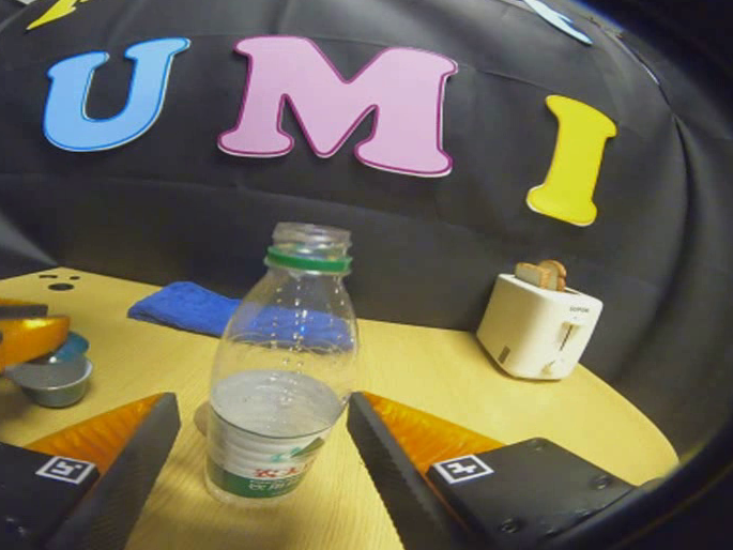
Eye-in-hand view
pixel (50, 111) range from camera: 18.0 inches
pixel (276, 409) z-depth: 5.4 inches
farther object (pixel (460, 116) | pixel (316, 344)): Pixel (460, 116)
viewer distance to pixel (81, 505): 1.6 inches
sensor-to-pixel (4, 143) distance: 17.1 inches
